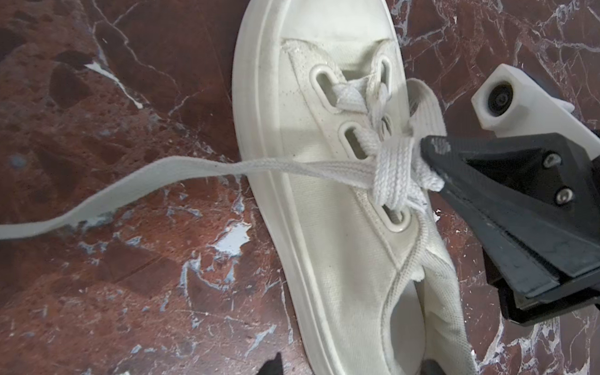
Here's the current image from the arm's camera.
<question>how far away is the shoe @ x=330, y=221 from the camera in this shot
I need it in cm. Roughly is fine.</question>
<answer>15 centimetres.</answer>
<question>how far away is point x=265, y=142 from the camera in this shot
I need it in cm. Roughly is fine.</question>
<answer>16 centimetres.</answer>
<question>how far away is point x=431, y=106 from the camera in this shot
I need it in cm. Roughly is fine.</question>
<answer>16 centimetres.</answer>
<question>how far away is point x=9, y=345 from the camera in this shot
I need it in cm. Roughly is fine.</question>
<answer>15 centimetres.</answer>
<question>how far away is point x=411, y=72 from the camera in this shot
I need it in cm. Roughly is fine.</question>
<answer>24 centimetres.</answer>
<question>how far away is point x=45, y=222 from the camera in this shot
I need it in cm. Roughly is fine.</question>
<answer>16 centimetres.</answer>
